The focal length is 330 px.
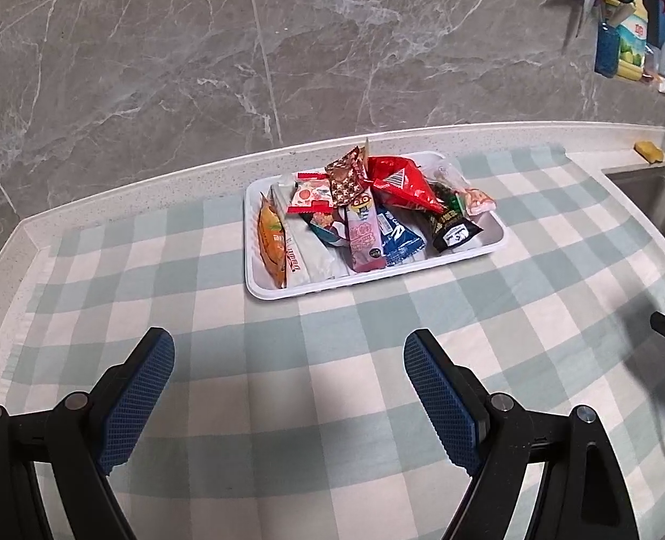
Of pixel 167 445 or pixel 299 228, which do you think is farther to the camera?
pixel 299 228

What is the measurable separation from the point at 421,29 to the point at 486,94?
0.153 metres

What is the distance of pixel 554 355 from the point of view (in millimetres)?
257

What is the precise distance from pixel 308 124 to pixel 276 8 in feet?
0.530

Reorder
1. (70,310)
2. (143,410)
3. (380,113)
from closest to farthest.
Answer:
(143,410) → (70,310) → (380,113)

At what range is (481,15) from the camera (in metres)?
0.328

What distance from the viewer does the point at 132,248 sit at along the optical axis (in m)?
0.392

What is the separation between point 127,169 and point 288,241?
0.888 ft

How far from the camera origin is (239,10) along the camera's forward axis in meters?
0.281

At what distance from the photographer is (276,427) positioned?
0.786 ft

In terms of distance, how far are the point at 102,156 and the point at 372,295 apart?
400 millimetres

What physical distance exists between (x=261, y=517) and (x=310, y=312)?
19.0 centimetres

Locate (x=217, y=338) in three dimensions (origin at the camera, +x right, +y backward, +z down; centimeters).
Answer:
(-10.8, -29.8, 6.6)

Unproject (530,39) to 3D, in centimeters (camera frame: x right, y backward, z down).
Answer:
(32.8, -35.9, -34.4)

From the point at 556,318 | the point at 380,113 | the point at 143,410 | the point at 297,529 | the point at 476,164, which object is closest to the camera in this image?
the point at 143,410

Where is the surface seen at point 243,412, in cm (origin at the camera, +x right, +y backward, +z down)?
(-6.9, -24.9, 11.8)

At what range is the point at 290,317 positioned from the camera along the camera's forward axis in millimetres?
312

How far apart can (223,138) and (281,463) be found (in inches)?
14.96

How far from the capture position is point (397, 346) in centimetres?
28.5

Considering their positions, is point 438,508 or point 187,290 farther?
point 187,290

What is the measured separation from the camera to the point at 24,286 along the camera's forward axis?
1.141ft

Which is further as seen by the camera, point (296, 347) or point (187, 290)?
point (187, 290)

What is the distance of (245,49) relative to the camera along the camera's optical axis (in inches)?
12.54
